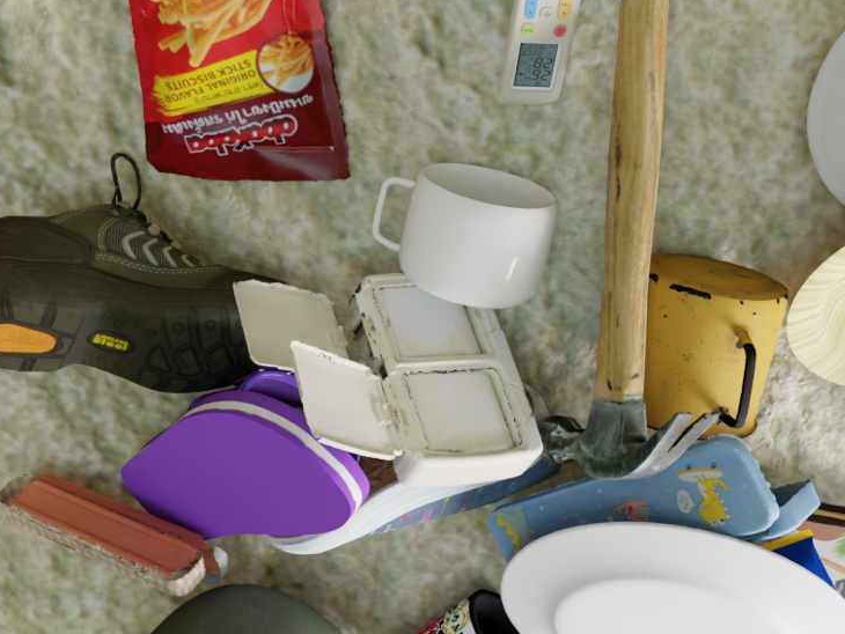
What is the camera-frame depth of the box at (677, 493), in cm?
71.0
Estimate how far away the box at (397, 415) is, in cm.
65.4
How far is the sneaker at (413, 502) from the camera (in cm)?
77.0
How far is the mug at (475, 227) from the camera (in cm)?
67.7
